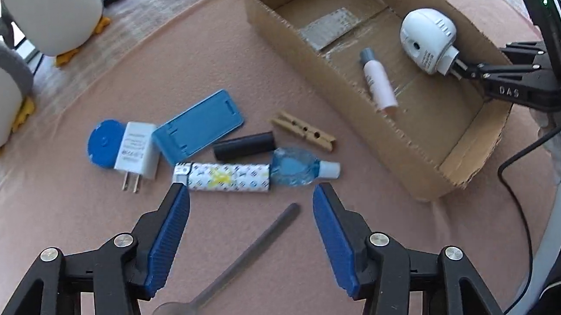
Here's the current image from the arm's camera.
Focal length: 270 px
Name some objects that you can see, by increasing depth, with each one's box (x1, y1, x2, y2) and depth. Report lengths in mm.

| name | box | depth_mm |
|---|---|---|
| small clear blue bottle | [270, 148, 340, 187] | 211 |
| white patterned tube | [172, 163, 270, 192] | 212 |
| white power adapter | [114, 122, 159, 193] | 215 |
| black cylindrical tube | [213, 132, 276, 162] | 218 |
| wooden clothespin | [271, 110, 336, 152] | 222 |
| blue plastic case | [152, 89, 244, 165] | 231 |
| blue round cap | [87, 119, 125, 168] | 233 |

